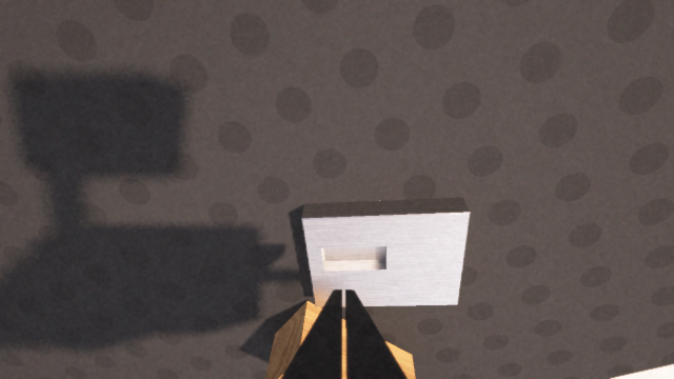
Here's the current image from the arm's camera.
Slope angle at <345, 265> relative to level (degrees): 85
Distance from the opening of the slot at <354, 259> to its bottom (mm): 7
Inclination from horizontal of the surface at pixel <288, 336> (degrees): 90
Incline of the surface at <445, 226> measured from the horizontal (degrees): 0
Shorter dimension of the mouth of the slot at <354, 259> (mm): 13
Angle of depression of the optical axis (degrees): 59
